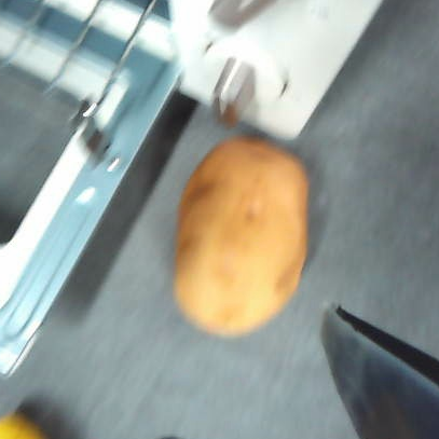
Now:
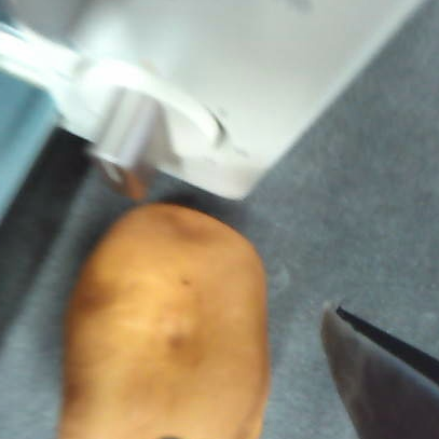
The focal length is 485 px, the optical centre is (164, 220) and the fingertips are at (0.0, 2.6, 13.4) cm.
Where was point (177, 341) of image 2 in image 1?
[250, 215]
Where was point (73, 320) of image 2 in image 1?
[187, 203]
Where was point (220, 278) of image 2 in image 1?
[279, 181]
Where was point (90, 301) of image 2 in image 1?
[198, 190]
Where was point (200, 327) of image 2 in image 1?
[265, 207]
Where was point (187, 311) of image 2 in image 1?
[257, 197]
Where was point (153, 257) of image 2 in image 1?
[237, 166]
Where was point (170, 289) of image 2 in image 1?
[248, 185]
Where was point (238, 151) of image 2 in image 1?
[295, 99]
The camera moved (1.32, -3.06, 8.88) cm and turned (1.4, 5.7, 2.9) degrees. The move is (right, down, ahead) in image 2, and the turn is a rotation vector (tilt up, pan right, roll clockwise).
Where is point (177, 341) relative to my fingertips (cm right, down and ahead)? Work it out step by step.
In image 1: (250, 215)
Lens distortion: small
Without the rotation = (250, 215) rotated by (-1.4, -5.7, -2.9) degrees = (201, 224)
Disparity in y = 224 - 341 = -117 px
Pixels from centre = 224 - 220 = 4 px
Depth = (focal length * move down - pixels from centre * move ahead) / disparity = (485 * (-3.06) - 4 * 8.88) / (-117) = (-1484.1 - 35.52) / (-117) = -1519.62 / (-117) = 13.0 cm
Right of the camera = (x - centre x) * depth / focal length = (177 - 164) * 13.0 / 485 = 0.3 cm
Down from the camera = (y - centre y) * depth / focal length = (341 - 220) * 13.0 / 485 = 3.2 cm
From the fingertips = (right, down, depth) - fingertips = (0.3, 3.2, 13.0) - (0.0, 2.6, 13.4) = (0.3, 0.6, -0.4) cm
Between the fingers? yes
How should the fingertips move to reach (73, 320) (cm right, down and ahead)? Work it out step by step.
In image 1: (187, 203)
Lens distortion: small
Without the rotation = (187, 203) rotated by (-1.4, -5.7, -2.9) degrees = (138, 215)
Disparity in y = 215 - 320 = -105 px
Pixels from centre = 215 - 220 = -5 px
Depth = (focal length * move down - pixels from centre * move ahead) / disparity = (485 * (-3.06) - (-5) * 8.88) / (-105) = (-1484.1 - (-44.4)) / (-105) = -1439.7 / (-105) = 13.7 cm
Right of the camera = (x - centre x) * depth / focal length = (73 - 164) * 13.7 / 485 = -2.6 cm
Down from the camera = (y - centre y) * depth / focal length = (320 - 220) * 13.7 / 485 = 2.8 cm
From the fingertips = (right, down, depth) - fingertips = (-2.6, 2.8, 13.7) - (0.0, 2.6, 13.4) = (-2.6, 0.2, 0.3) cm
Between the fingers? maybe
